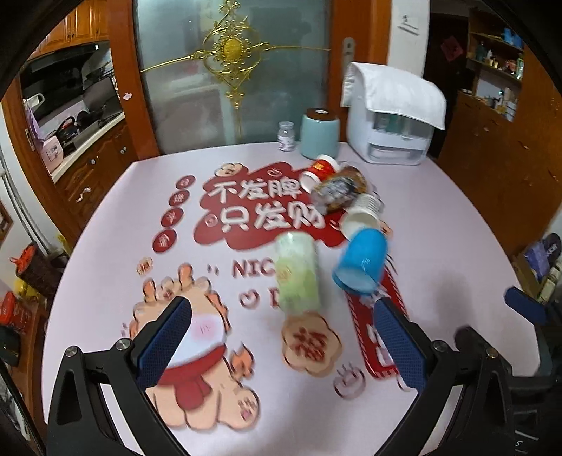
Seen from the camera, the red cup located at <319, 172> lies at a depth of 17.6 inches.
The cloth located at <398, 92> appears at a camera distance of 15.7 inches.
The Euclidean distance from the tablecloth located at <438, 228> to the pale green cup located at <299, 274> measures 15.2 inches.
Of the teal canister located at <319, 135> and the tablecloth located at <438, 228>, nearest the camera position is the tablecloth.
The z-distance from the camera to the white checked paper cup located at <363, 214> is 13.6 inches.
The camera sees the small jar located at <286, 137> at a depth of 23.2 inches.
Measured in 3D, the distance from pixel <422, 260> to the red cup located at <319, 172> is 11.2 inches.
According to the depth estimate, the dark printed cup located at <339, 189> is 15.7 inches from the camera.
